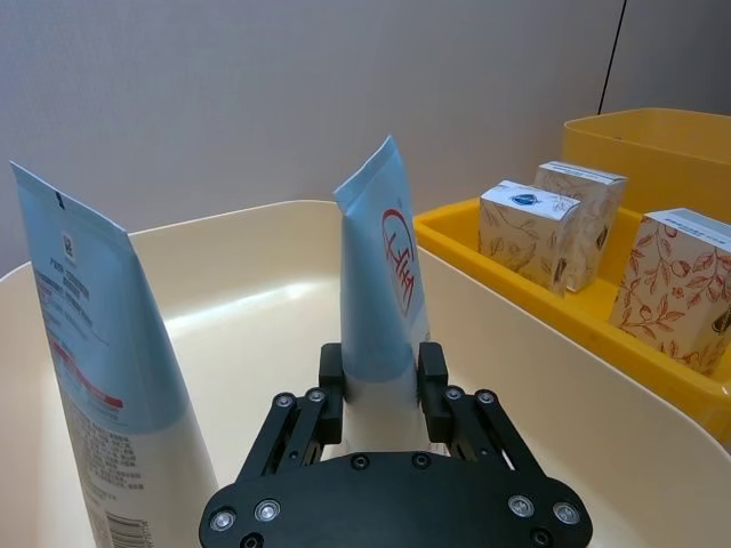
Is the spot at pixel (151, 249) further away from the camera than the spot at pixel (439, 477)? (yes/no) yes
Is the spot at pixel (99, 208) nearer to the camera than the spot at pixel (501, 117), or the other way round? the spot at pixel (99, 208)
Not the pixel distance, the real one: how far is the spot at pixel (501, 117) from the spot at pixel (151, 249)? 362 mm
